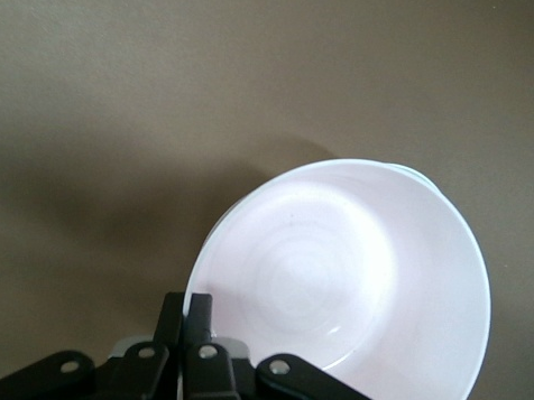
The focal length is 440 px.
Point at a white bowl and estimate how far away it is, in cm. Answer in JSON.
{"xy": [347, 267], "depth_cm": 20.7}
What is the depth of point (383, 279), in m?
0.204
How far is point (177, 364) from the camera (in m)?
0.128
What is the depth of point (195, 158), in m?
0.265
